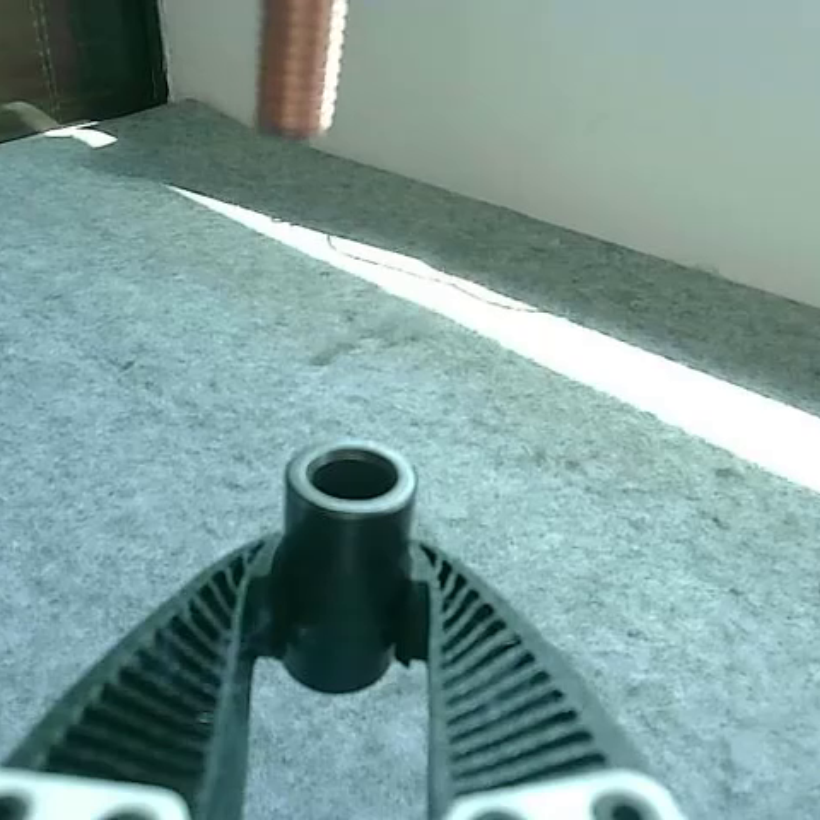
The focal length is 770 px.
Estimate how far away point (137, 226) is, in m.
0.516
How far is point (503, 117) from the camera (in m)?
0.525
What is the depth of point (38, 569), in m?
0.276
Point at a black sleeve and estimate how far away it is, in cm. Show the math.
Position in the image: (349, 562)
Opposite edges: (324, 690), (359, 443)
Size in pixels = sqrt((359 - 324)^2 + (690 - 443)^2) = 249 px
Real size: about 3.9 cm
Depth = focal length * real size / size in pixels = 770 * 3.9 / 249 = 12.1 cm
